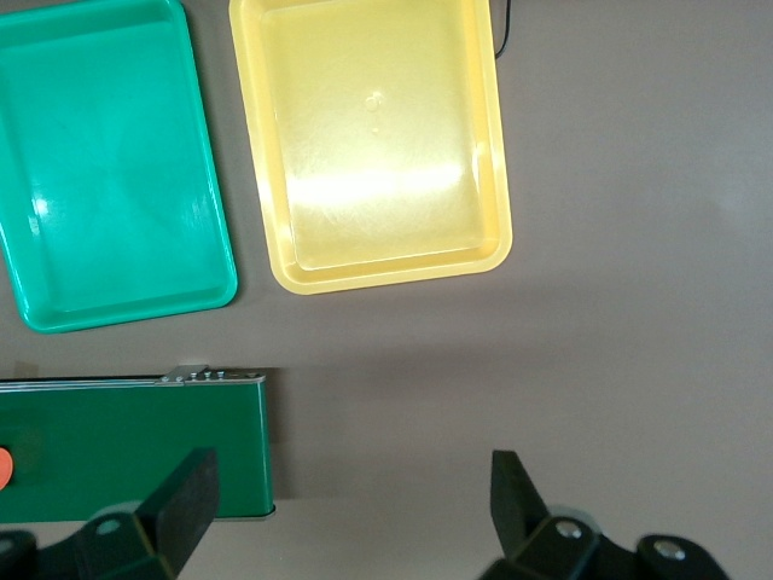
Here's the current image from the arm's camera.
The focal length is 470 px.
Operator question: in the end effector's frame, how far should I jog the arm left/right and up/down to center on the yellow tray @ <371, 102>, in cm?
Left 0.6 centimeters, up 22.5 centimeters.
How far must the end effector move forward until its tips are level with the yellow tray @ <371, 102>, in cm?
37.4 centimeters.
